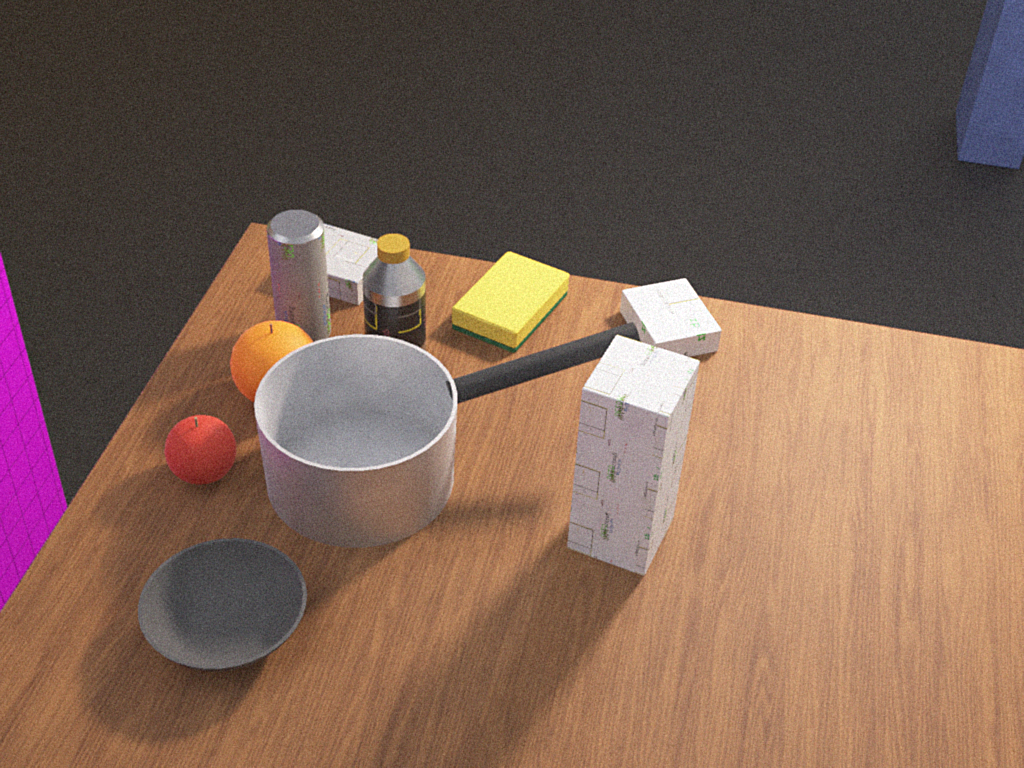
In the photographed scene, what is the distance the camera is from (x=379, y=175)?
9.123 feet

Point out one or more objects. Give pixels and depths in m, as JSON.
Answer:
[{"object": "pot", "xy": [376, 425], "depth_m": 1.260}, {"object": "can", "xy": [300, 272], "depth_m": 1.275}]

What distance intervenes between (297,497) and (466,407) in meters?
0.220

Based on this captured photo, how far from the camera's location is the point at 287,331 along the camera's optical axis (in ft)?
4.094

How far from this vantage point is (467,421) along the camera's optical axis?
1274 millimetres

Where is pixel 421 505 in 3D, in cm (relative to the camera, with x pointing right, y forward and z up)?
(-7.6, 115.1, -10.2)

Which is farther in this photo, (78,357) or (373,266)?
(78,357)

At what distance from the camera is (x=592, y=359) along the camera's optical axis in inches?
46.78

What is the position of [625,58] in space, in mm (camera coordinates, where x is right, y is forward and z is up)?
(265, 3185, 759)

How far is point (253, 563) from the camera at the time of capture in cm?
111.2

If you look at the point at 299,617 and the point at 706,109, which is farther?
the point at 706,109

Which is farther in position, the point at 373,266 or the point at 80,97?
the point at 80,97

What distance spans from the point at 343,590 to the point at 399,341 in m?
0.229

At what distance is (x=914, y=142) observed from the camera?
2.953 metres

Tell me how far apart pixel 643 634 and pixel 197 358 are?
52.3 centimetres

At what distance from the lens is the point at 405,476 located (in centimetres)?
111.2

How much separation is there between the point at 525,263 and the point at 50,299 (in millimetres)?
1329

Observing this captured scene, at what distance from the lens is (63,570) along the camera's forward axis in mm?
1123
